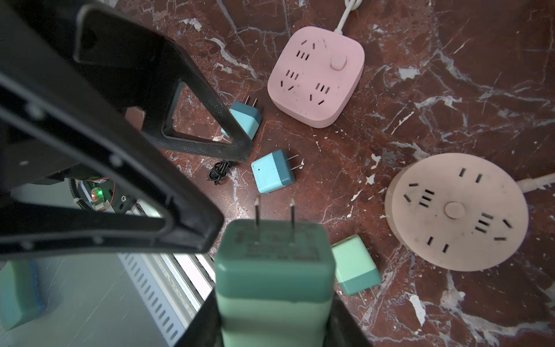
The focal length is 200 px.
From the camera's view, the beige round socket at [457, 210] is not on which side of the pink square socket at [316, 73]: left or right? left
To crop away whatever lies beyond the beige round socket at [457, 210], on the side opposite the pink square socket at [316, 73], which edge of the image would you trim, left or right? right
In a coordinate system for this image where y increases upward, would the pink square socket at [316, 73] get a lower y value than the beige round socket at [457, 210]? no
